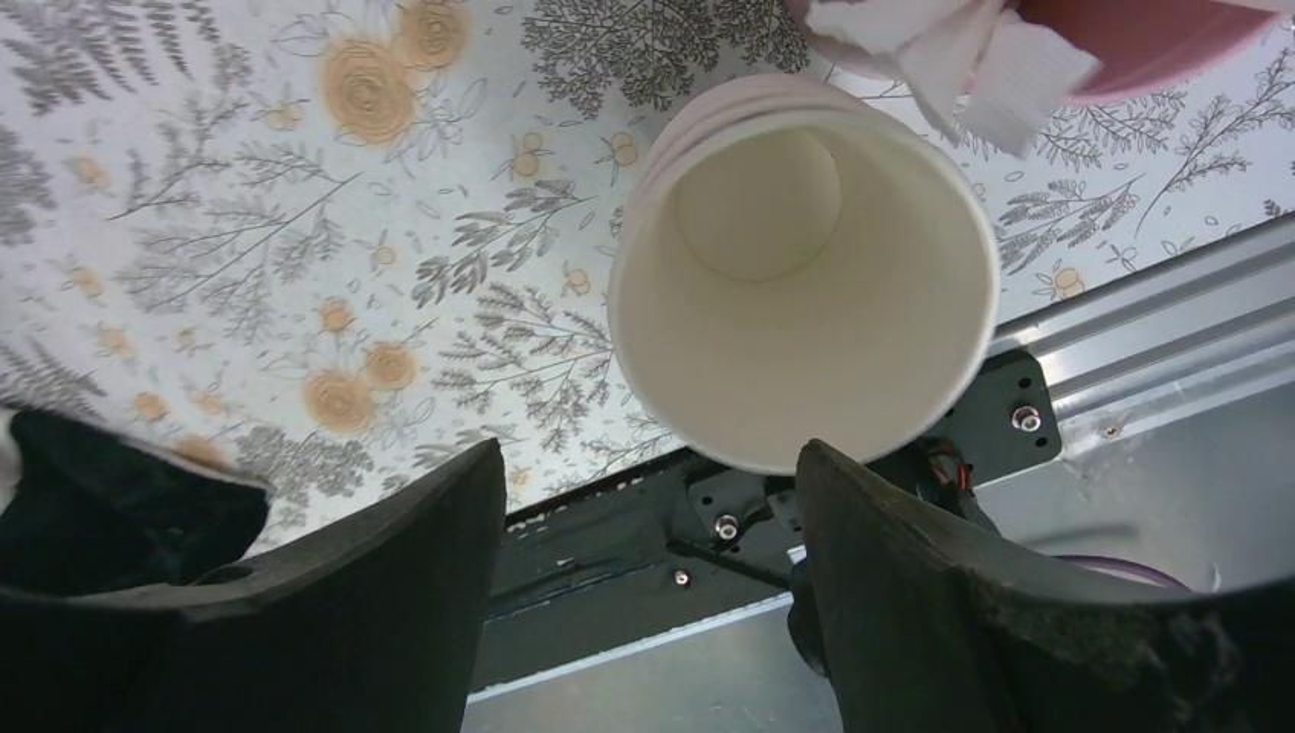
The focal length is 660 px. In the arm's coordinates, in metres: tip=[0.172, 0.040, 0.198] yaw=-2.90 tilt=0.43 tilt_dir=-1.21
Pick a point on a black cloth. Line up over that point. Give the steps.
Black cloth: pixel (119, 523)
Going straight down, the gripper lands at: (656, 403)
Error right in the picture ≈ -0.328 m
Error up in the picture ≈ -0.163 m
Picture right, in the arm's axes = (cos(yaw), sin(yaw)) = (cos(-2.90), sin(-2.90)) = (-0.971, -0.239)
Picture up, in the arm's axes = (-sin(yaw), cos(yaw)) = (0.239, -0.971)
Move = error right × picture right + error up × picture up = -0.328 × (-0.971, -0.239) + (-0.163) × (0.239, -0.971) = (0.280, 0.237) m
New position = tip + move = (0.172, 0.040) + (0.280, 0.237) = (0.452, 0.277) m
Distance to move = √(0.280² + 0.237²) = 0.367 m
Lined up already (within 0.02 m)? 0.367 ≥ 0.02, so no
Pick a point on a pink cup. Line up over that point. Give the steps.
Pink cup: pixel (1158, 38)
Going straight down, the gripper lands at: (656, 403)
Error right in the picture ≈ 0.120 m
Error up in the picture ≈ 0.085 m
Picture right, in the arm's axes = (cos(yaw), sin(yaw)) = (cos(-2.90), sin(-2.90)) = (-0.971, -0.239)
Picture up, in the arm's axes = (-sin(yaw), cos(yaw)) = (0.239, -0.971)
Move = error right × picture right + error up × picture up = 0.120 × (-0.971, -0.239) + 0.085 × (0.239, -0.971) = (-0.096, -0.111) m
New position = tip + move = (0.172, 0.040) + (-0.096, -0.111) = (0.076, -0.071) m
Distance to move = √((-0.096)² + (-0.111)²) = 0.147 m
Lined up already (within 0.02 m)? 0.147 ≥ 0.02, so no
